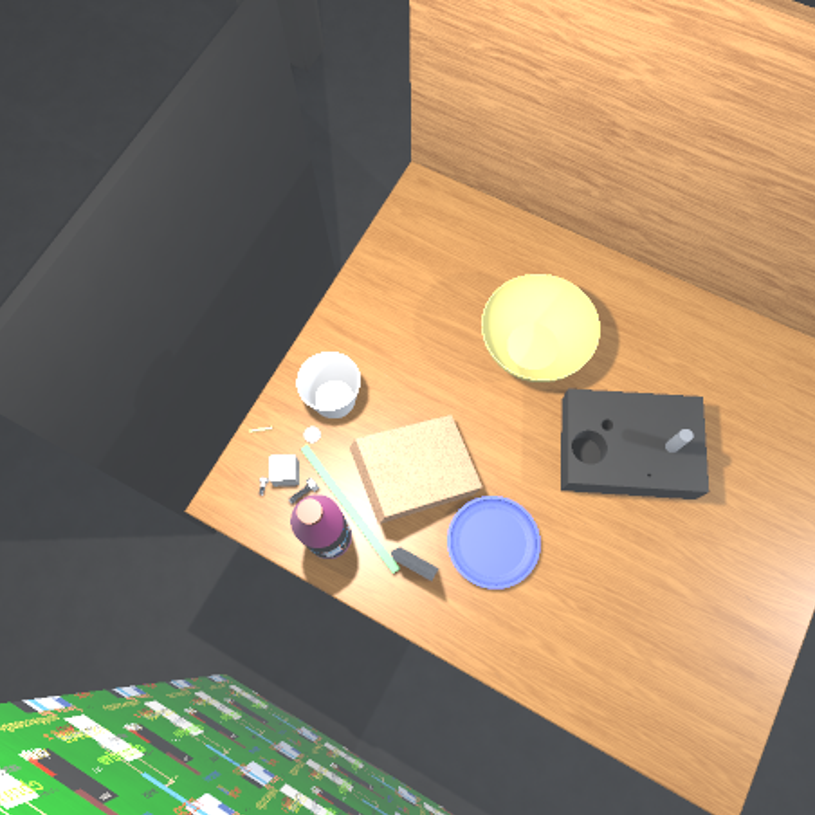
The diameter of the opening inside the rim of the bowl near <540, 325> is 17.0 centimetres.
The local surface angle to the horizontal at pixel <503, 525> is 0 degrees.
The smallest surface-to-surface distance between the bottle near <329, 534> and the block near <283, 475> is 5.7 centimetres.
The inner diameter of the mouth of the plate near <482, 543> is 12.3 centimetres.
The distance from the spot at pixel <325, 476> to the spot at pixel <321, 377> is 15.4 centimetres.
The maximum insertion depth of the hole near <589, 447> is 3.8 centimetres.
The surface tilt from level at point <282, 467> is 0 degrees.
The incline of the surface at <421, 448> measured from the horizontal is 20 degrees.
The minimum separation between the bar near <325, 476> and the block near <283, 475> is 1.2 centimetres.
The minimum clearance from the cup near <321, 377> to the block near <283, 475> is 7.1 centimetres.
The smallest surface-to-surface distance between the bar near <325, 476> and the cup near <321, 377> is 5.0 centimetres.
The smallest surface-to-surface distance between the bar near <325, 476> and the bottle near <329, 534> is 0.8 centimetres.
